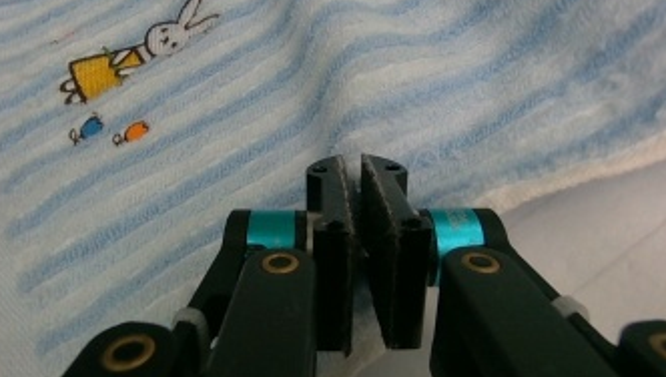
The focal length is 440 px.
> The rabbit at (x=143, y=53): less than 40 centimetres from camera? (yes/no)
yes
> What's the 3D distance the towel at (x=384, y=37) to the spot at (x=169, y=277)? (Unit: centimeters)
13.0 centimetres
> Find the distance between the spot at (x=169, y=277) and the camera. (Unit: centimeters)
14.4 centimetres
> What's the camera depth reading for the towel at (x=384, y=37)? (Unit: centimeters)
18.8 centimetres
> Is the spot at (x=151, y=273) more than 20 centimetres from where the picture was taken? (yes/no)
no
> Ranking the spot at (x=454, y=3) and the spot at (x=209, y=179) by distance from the camera, which comes out farther?
the spot at (x=454, y=3)
